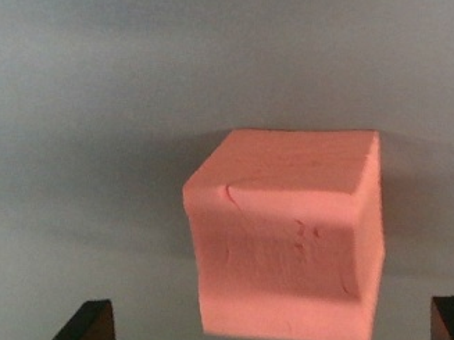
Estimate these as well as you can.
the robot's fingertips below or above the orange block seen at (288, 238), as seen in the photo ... below
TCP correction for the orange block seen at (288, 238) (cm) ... right by 0, then up by 2
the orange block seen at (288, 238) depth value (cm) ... 17
